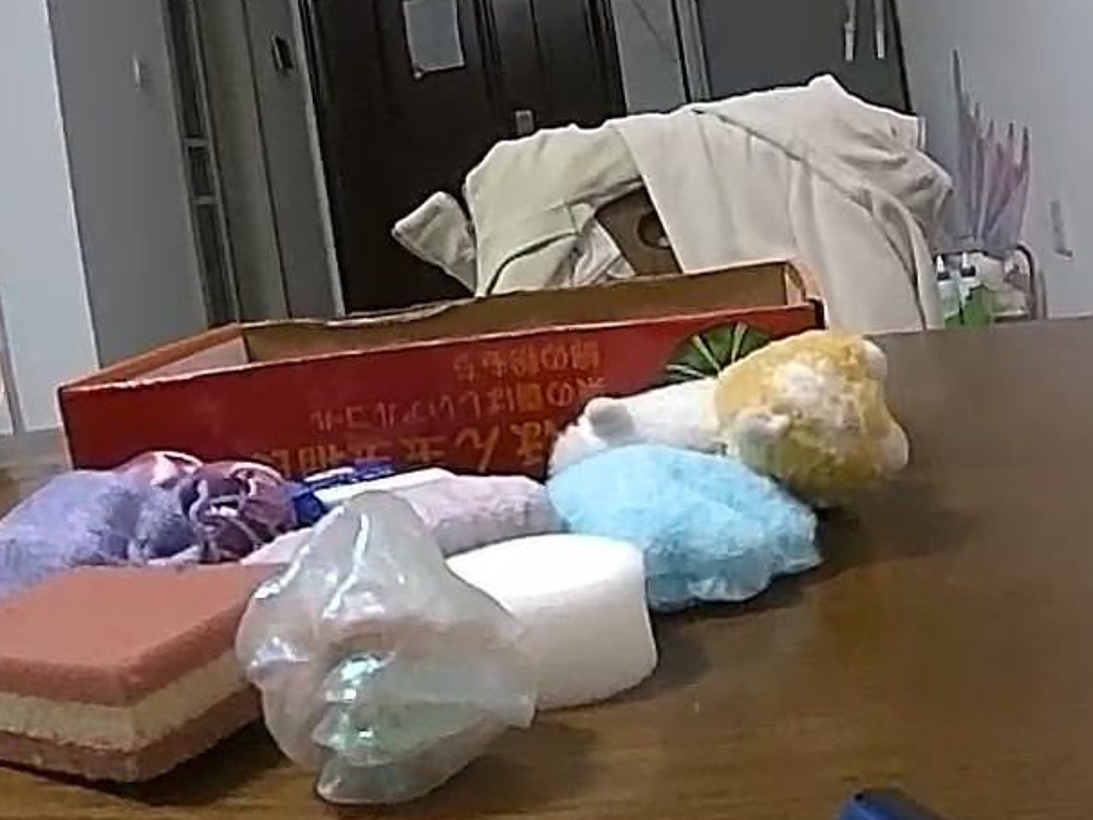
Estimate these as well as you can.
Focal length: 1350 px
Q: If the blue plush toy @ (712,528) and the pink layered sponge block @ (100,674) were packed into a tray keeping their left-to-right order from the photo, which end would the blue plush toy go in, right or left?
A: Right
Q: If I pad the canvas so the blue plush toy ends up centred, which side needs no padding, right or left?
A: Left
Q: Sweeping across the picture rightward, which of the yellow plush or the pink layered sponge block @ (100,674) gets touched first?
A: The pink layered sponge block
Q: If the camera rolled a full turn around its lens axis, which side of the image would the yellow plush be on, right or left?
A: Right
